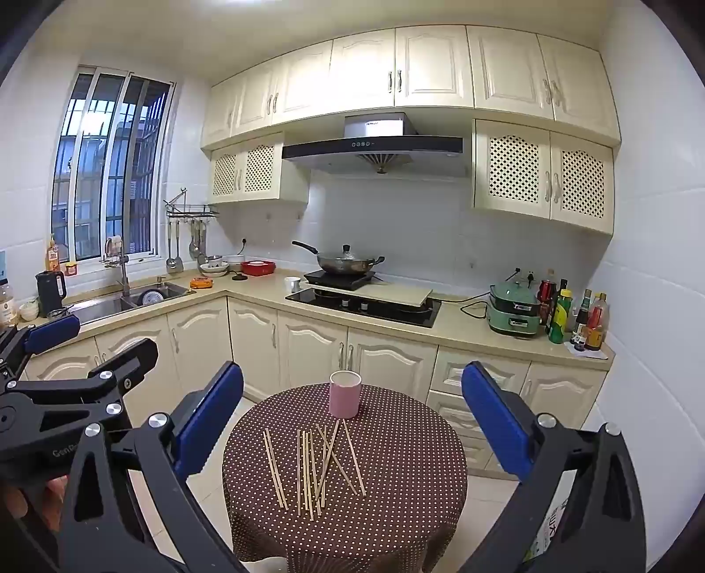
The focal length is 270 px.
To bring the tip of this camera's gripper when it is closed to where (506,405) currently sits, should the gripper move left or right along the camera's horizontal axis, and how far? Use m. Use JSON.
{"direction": "right", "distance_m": 0.053}

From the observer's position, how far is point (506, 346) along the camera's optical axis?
3.000 feet

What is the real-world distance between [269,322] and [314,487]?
3.370 ft

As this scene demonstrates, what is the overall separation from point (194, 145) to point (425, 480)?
2202mm

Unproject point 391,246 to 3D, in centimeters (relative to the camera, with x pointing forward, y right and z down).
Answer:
(159.1, 22.8, -24.6)

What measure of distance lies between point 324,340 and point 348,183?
98.4 centimetres

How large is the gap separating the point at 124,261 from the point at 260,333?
93.1cm

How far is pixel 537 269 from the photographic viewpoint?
48.91 inches

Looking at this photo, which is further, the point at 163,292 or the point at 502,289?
the point at 163,292

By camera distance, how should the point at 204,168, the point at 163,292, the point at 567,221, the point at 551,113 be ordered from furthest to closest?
the point at 204,168 > the point at 163,292 > the point at 567,221 > the point at 551,113

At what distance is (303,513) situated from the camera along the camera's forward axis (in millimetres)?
355

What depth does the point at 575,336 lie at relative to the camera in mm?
872

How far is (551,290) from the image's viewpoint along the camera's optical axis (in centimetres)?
108.9

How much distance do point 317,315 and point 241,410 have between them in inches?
35.58

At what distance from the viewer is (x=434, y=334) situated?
102.1cm

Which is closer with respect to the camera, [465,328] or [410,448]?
[410,448]

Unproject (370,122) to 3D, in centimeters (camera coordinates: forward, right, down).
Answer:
(112.8, 8.5, -79.2)

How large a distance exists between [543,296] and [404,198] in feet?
3.092

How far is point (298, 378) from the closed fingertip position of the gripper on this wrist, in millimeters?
1341

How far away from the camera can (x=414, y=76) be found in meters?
0.928

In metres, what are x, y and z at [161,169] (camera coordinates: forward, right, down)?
(1.373, -1.301, -0.798)

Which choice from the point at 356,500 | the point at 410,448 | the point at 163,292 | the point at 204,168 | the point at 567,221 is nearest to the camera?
the point at 356,500

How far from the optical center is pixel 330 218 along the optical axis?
5.634ft

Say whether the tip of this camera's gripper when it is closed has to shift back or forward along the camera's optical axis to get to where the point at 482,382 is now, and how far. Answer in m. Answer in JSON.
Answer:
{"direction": "back", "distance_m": 0.035}

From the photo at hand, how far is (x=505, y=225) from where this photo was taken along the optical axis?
1.281 m

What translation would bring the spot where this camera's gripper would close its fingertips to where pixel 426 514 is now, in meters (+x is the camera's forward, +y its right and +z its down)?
(0.226, 0.136, 0.381)

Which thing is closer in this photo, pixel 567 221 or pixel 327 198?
pixel 567 221
